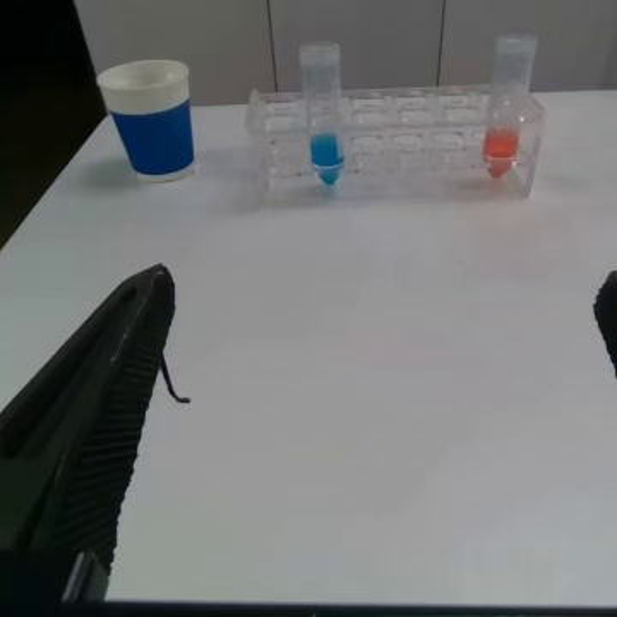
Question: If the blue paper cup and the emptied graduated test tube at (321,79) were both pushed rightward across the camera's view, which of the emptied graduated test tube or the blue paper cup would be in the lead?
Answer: The emptied graduated test tube.

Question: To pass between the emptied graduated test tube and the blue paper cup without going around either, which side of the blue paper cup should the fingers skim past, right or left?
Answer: Right.

